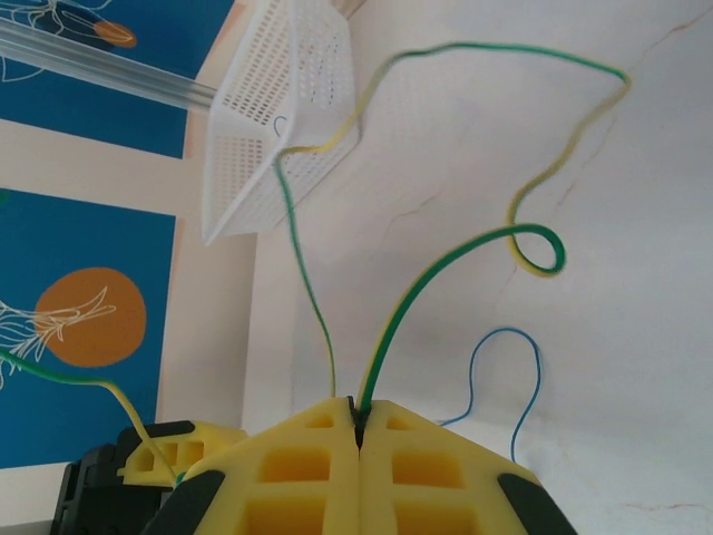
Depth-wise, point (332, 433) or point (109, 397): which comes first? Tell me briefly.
Between point (332, 433) and point (109, 397), the one closer to the camera is point (332, 433).
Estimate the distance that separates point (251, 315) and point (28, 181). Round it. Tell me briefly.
Point (251, 315) and point (28, 181) sit about 16 inches from each other.
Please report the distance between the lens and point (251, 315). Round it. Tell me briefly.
From the lens, point (251, 315) is about 30 inches away.
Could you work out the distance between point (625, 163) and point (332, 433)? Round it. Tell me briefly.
As the crow flies, point (625, 163) to point (332, 433) is 10 inches.
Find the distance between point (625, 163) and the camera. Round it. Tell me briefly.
From the viewpoint of this photo, point (625, 163) is 10 inches away.
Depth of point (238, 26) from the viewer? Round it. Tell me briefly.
Along the camera's viewing axis, point (238, 26) is 25 inches out.
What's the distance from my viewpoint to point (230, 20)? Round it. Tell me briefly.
The range from the camera to point (230, 20) is 25 inches.
